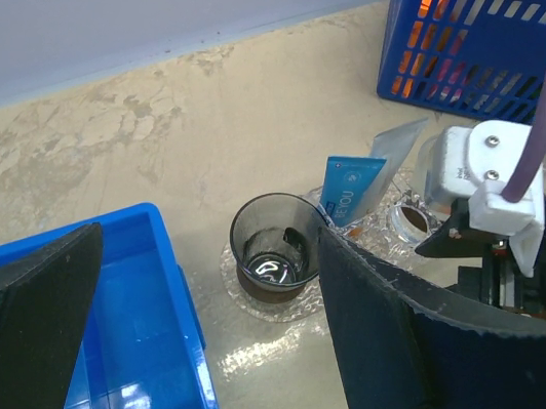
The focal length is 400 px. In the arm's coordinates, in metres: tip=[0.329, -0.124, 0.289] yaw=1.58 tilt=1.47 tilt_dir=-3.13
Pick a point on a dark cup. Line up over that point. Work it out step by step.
Dark cup: pixel (275, 228)
Going straight down, the gripper lands at: (227, 367)
Offset right in the image ~ 0.047 m
Offset up in the image ~ 0.108 m
Image right, in the arm's axes = (cos(yaw), sin(yaw)) = (cos(1.58), sin(1.58)) = (-0.009, 1.000)
Image up, in the arm's axes = (-sin(yaw), cos(yaw)) = (-1.000, -0.009)
Move = offset right * image right + offset up * image up = 0.047 * (-0.009, 1.000) + 0.108 * (-1.000, -0.009) = (-0.108, 0.046) m
Target = tip + move = (0.329, -0.124) + (-0.108, 0.046) = (0.221, -0.078) m
Distance to move = sqrt((-0.108)**2 + 0.046**2) = 0.117 m
Lined up to begin with (within 0.02 m)? 0.117 >= 0.02, so no
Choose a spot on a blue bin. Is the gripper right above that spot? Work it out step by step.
Blue bin: pixel (466, 55)
Going straight down, the gripper lands at: (227, 367)
Offset right in the image ~ 0.279 m
Offset up in the image ~ 0.304 m
Image right, in the arm's axes = (cos(yaw), sin(yaw)) = (cos(1.58), sin(1.58)) = (-0.009, 1.000)
Image up, in the arm's axes = (-sin(yaw), cos(yaw)) = (-1.000, -0.009)
Move = offset right * image right + offset up * image up = 0.279 * (-0.009, 1.000) + 0.304 * (-1.000, -0.009) = (-0.307, 0.276) m
Target = tip + move = (0.329, -0.124) + (-0.307, 0.276) = (0.022, 0.152) m
Distance to move = sqrt((-0.307)**2 + 0.276**2) = 0.413 m
Lined up (within 0.02 m)? 0.413 >= 0.02, so no
